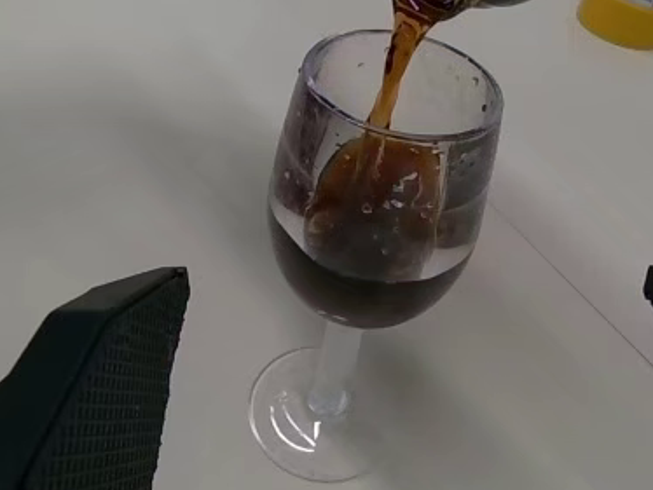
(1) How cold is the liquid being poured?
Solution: The photo can't show the liquid's temperature.
(2) The spot at pixel (x=437, y=476) to the drink @ (x=374, y=241), how far?
Solution: Roughly 14.6 centimeters.
(3) Please report how much more distance separates the camera from the drink @ (x=374, y=241) than from the spot at pixel (x=23, y=394).
Solution: Roughly 12.9 centimeters.
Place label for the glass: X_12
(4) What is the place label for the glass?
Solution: X_12
(5) Has the spot at pixel (x=318, y=405) got more than 46 centimeters of space between it and the camera? Write 1 for yes and 0 for no.
Solution: 0
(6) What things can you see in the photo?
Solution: There is a stemmed glass with dark brown liquid being poured into it, part of a yellow object, black gripper parts and a pale surface.
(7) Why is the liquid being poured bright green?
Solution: The liquid isn't green; it is brown.
